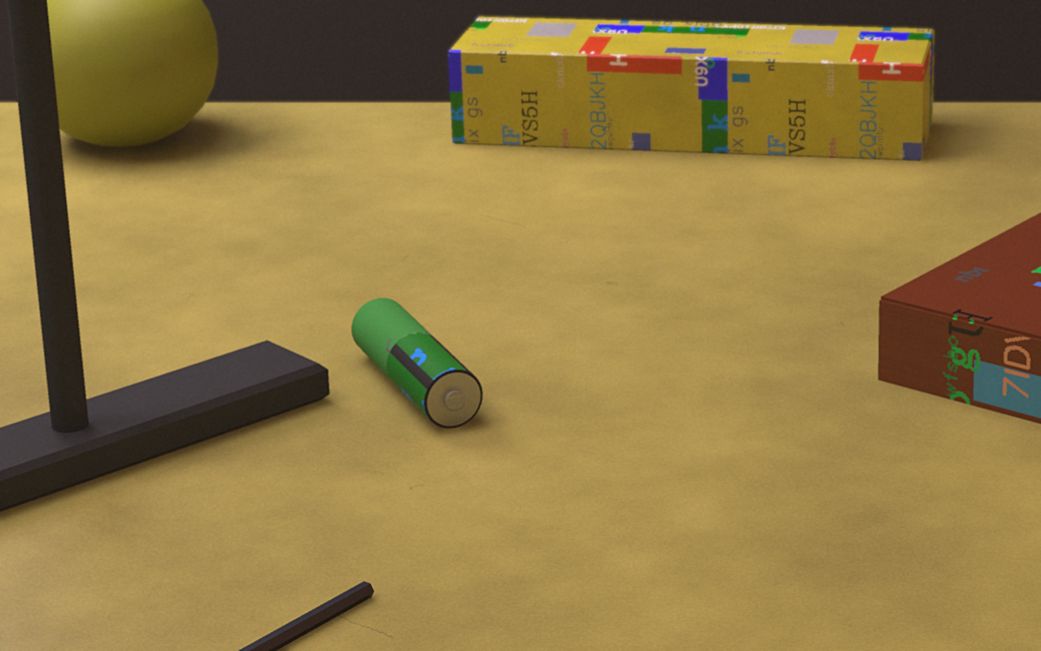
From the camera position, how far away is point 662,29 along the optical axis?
41.89 inches

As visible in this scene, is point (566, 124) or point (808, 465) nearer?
point (808, 465)

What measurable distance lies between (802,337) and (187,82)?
293 mm

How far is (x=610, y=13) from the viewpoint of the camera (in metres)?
1.282

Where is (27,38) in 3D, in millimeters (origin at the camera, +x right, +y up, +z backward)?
(-132, 76, -747)

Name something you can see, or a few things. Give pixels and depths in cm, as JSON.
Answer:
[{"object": "box", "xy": [694, 87], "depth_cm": 103.2}]

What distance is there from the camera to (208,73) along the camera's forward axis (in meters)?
1.058

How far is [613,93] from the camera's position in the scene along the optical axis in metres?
1.040

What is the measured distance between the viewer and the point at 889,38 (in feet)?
3.419

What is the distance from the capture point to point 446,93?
1305mm

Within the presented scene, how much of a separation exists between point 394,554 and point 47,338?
0.121 m

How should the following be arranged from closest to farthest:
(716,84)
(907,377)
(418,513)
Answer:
(418,513), (907,377), (716,84)

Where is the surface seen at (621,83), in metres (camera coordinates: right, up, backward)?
(0.038, 0.090, -1.038)

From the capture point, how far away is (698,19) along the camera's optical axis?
127.8cm

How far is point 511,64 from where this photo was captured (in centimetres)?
104.4

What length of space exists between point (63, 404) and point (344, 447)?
80 millimetres

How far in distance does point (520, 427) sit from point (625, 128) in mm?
257

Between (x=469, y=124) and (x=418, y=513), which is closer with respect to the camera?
(x=418, y=513)
